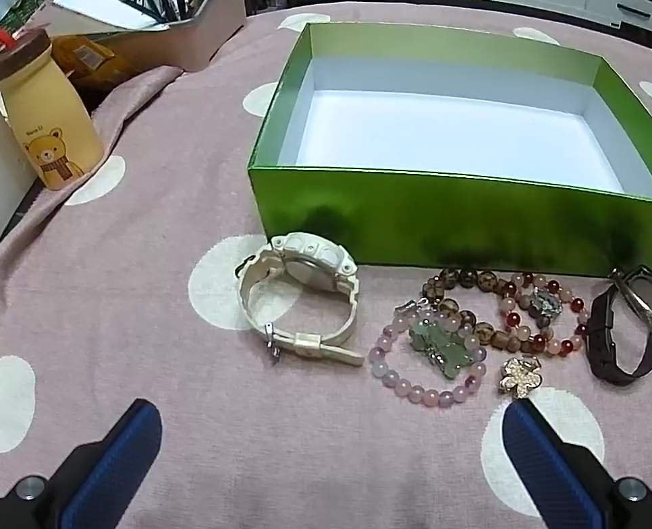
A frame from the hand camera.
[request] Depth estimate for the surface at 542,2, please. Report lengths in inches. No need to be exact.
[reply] It's 58 in away.
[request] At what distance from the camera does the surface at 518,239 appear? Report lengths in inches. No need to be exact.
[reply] I'd say 8 in.
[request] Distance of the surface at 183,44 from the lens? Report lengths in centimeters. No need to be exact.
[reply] I'd estimate 40 cm.
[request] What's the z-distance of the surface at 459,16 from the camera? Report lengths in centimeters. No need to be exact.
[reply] About 49 cm.
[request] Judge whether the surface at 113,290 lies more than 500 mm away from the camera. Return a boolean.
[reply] false
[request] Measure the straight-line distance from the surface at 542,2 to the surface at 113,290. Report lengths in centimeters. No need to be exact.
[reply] About 210 cm apart.
